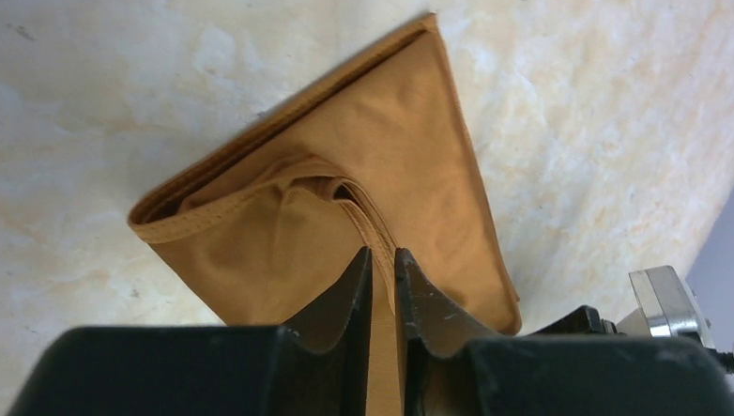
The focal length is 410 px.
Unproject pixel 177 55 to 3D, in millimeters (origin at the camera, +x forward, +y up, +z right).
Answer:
(145, 54, -67)

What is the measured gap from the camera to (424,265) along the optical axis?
0.840ft

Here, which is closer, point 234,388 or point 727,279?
point 234,388

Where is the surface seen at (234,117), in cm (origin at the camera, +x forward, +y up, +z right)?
(16.4, 3.6, -5.3)

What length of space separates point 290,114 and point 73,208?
8.7 cm

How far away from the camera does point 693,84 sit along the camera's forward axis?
1.285 ft

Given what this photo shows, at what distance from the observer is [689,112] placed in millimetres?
413

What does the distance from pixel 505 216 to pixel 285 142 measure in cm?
18.5

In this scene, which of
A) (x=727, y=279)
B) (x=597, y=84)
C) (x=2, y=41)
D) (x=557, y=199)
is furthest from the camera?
(x=727, y=279)

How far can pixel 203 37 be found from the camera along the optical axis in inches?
5.80

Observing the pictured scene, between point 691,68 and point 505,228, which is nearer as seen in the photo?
point 505,228

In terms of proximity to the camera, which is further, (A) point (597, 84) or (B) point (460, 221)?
(A) point (597, 84)

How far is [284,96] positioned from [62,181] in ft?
0.278

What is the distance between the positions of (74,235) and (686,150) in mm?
566

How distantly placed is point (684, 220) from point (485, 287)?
428mm

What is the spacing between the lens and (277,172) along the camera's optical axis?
0.581 feet

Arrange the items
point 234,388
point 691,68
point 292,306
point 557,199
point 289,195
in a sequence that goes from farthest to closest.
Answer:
point 691,68, point 557,199, point 292,306, point 289,195, point 234,388

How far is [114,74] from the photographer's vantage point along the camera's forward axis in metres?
0.138

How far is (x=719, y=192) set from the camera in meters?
0.590

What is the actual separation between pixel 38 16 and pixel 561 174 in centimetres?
32.1

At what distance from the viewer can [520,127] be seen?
0.266m

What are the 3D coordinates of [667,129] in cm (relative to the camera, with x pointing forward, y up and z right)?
(39.7, 8.1, 30.8)

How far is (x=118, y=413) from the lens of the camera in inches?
1.18
